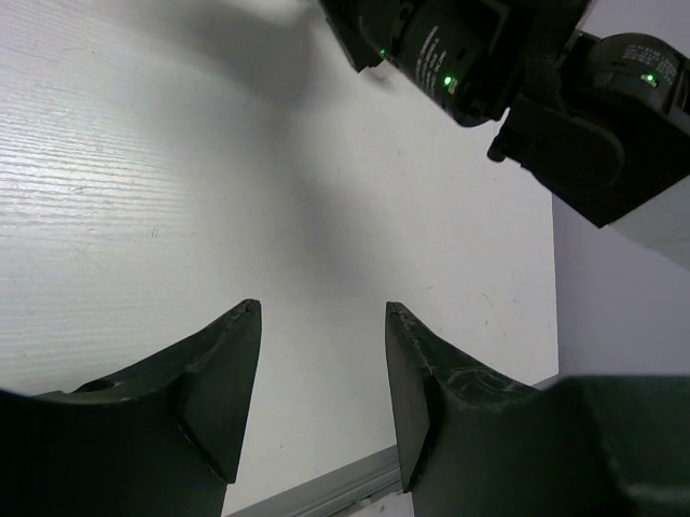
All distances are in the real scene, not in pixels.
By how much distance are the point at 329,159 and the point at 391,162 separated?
86mm

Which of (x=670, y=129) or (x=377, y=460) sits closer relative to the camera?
(x=670, y=129)

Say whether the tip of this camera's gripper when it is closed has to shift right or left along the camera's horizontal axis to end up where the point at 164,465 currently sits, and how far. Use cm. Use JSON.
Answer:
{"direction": "left", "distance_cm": 2.3}

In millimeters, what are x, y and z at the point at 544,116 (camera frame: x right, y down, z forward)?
(91, -64, 184)

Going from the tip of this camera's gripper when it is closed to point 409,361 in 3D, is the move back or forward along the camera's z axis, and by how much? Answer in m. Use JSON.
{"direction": "back", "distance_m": 0.054}

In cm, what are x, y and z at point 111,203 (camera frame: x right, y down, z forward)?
(-13.9, -3.7, 25.9)

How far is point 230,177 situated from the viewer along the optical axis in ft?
1.03

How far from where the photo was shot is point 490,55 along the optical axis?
0.20 metres

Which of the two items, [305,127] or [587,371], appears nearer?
[305,127]

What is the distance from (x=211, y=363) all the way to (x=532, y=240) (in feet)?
2.12

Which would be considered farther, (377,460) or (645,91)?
(377,460)

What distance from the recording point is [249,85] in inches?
12.91

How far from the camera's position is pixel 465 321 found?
0.52 m

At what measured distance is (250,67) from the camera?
328mm

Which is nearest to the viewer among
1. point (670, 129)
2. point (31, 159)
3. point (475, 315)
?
point (670, 129)

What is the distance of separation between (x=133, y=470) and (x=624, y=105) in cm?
21.0

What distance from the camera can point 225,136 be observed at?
0.31 m

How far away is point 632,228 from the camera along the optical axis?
0.21 meters

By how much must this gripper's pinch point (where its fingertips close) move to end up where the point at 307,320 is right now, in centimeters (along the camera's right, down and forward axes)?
(-1.9, 3.2, 20.8)

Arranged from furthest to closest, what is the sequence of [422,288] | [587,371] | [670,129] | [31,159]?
[587,371] → [422,288] → [31,159] → [670,129]

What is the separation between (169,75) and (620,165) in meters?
0.27

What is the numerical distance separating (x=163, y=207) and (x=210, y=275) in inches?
2.22

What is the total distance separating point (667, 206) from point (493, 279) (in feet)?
1.25

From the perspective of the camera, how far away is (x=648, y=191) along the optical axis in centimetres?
18.9

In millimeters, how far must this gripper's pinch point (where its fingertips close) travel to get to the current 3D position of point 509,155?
126

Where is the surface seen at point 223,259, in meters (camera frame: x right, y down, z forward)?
(-0.082, -0.003, 0.308)

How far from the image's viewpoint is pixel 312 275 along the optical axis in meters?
0.36
